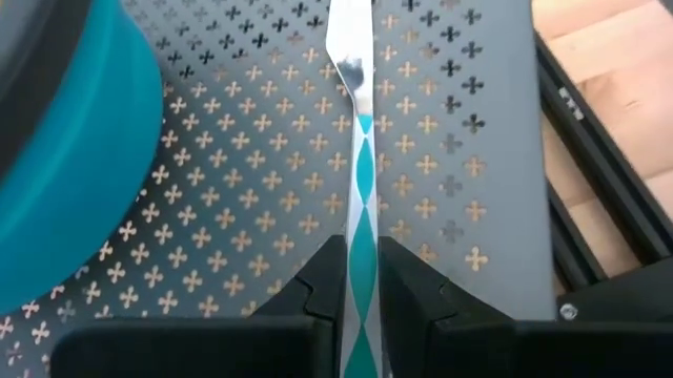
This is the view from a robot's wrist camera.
<question>please estimate depth for the surface at (428, 172)
I need it in mm. Answer in a sentence.</question>
<answer>From where the picture was taken, the surface at (428, 172) is about 123 mm away.</answer>
<question>What's the depth of the surface at (511, 299) in this frame, in mm? Answer in a sentence.</question>
<answer>The surface at (511, 299) sits 106 mm from the camera.</answer>
<question>Please determine how far apart the surface at (428, 172) and the surface at (586, 38) are. I need it in mm. Answer in a sentence.</question>
<answer>The distance of the surface at (428, 172) from the surface at (586, 38) is about 262 mm.</answer>
<question>the surface at (330, 23) vs the surface at (567, 129), which is further away
Answer in a sentence.</question>
<answer>As for the surface at (330, 23) and the surface at (567, 129), the farther away is the surface at (567, 129).</answer>
<question>For this image, is the surface at (544, 50) less than 200 mm away from the camera? Return a boolean.</question>
<answer>False</answer>
<question>Say the depth of the surface at (324, 143). I need it in mm. Answer in a sentence.</question>
<answer>From where the picture was taken, the surface at (324, 143) is about 132 mm away.</answer>
<question>In the actual world, the surface at (511, 299) is how far from the surface at (544, 50), in mm? Answer in a sentence.</question>
<answer>The segment joining the surface at (511, 299) and the surface at (544, 50) has a length of 249 mm.</answer>
<question>Is the surface at (586, 38) nearer than 200 mm to the camera or not? Return a boolean.</question>
<answer>False</answer>
